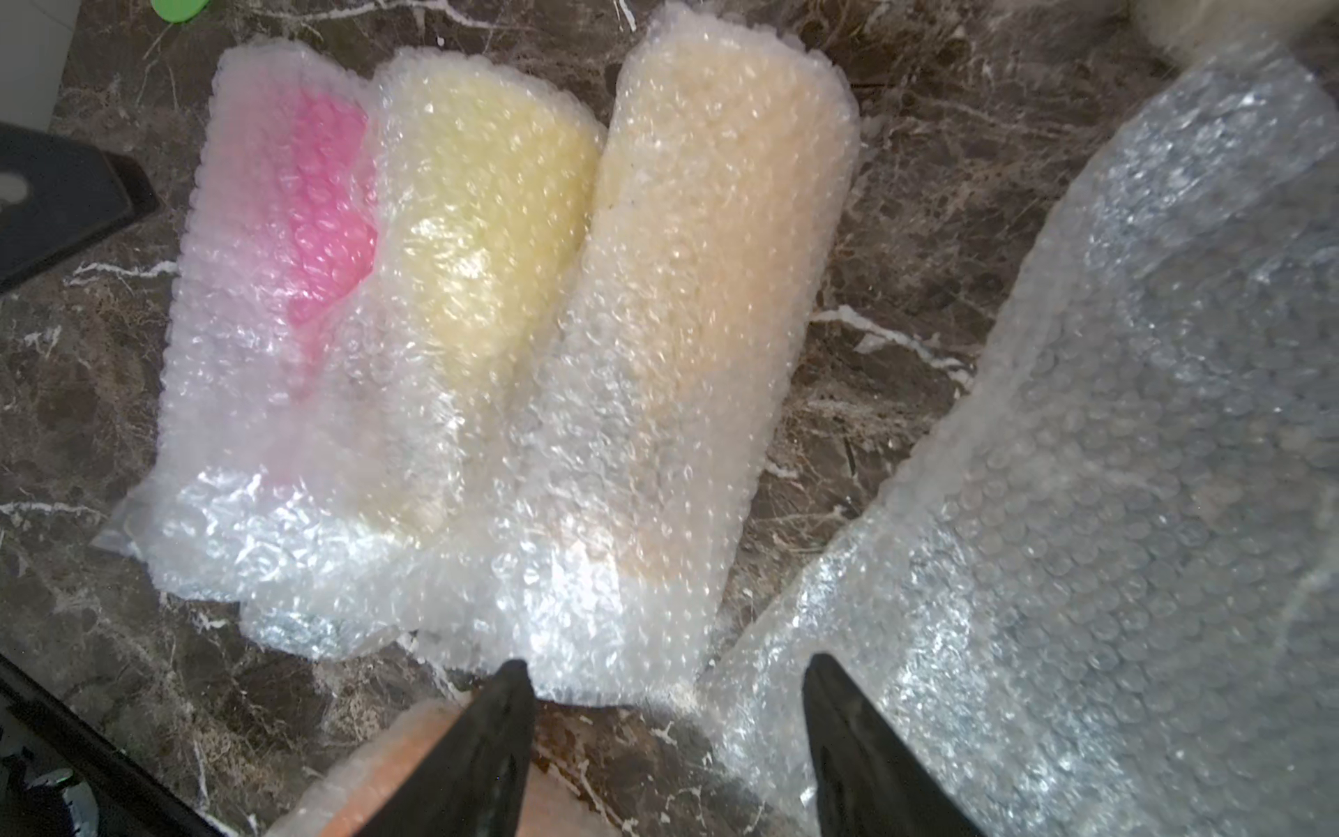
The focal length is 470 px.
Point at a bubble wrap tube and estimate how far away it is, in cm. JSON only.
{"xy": [611, 518], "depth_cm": 15.7}
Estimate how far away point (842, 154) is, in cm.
16.2
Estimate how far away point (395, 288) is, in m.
0.177
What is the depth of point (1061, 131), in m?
0.200
